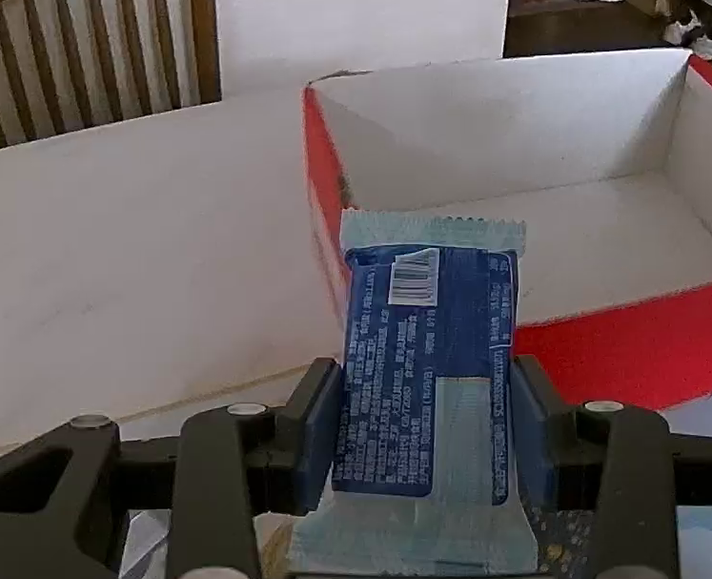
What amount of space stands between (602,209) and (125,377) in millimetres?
346

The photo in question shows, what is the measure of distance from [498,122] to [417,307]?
0.348 metres

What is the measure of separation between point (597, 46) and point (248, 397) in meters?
2.348

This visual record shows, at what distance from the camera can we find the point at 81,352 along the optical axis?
0.416 metres

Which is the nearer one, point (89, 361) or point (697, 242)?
point (89, 361)

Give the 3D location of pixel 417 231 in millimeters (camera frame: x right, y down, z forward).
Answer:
(13, -12, 150)

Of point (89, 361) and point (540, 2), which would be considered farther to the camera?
point (540, 2)

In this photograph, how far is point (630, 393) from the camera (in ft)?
1.095

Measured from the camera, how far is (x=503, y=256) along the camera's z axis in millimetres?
146

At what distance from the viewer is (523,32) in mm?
2425

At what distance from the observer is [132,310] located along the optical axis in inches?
17.31

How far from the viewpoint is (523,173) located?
0.495m

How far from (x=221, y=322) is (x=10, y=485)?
352 millimetres

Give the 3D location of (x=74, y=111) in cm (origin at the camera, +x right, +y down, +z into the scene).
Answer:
(-49.9, -29.8, 115.7)

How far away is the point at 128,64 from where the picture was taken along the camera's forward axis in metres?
1.148

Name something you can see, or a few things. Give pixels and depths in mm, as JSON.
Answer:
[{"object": "wooden chair", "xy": [89, 28], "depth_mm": 1086}, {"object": "blue snack packet", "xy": [427, 361], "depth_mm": 138}]

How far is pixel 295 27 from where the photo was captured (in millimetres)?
1257

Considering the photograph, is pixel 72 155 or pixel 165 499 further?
pixel 72 155
